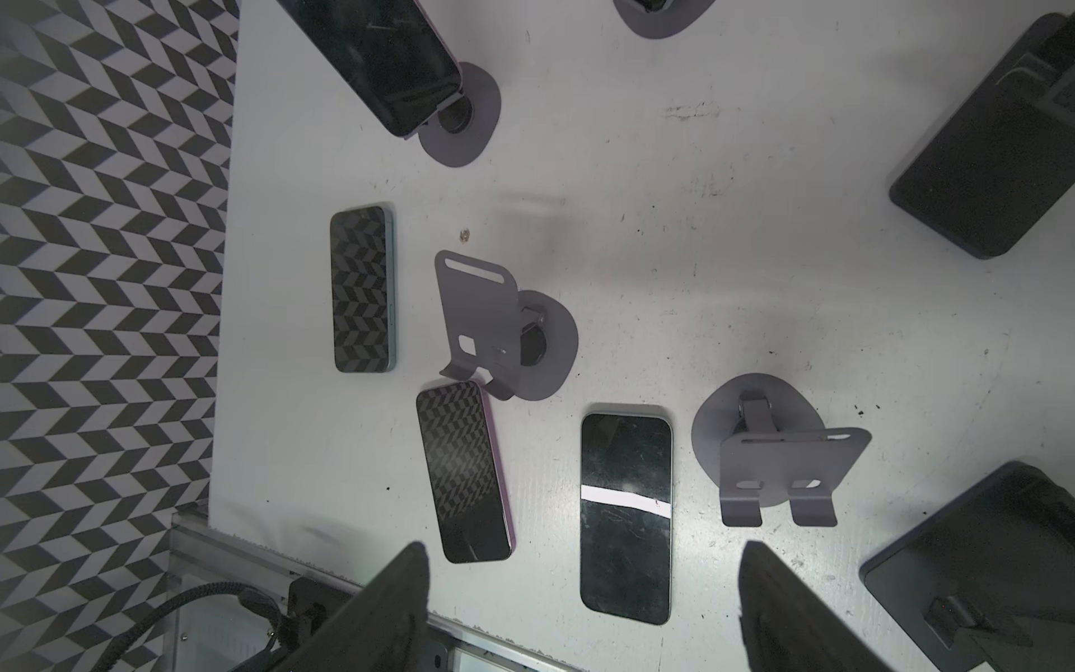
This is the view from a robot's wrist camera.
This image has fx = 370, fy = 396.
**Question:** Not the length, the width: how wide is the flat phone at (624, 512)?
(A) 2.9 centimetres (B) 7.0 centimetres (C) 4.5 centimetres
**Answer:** (B)

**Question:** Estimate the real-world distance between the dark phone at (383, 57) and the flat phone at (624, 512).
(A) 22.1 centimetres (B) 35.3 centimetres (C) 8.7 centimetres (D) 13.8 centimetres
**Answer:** (B)

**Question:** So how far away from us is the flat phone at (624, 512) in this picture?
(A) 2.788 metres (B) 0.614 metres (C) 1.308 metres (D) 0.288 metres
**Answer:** (D)

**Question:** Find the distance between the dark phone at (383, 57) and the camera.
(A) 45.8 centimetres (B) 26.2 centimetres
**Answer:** (B)

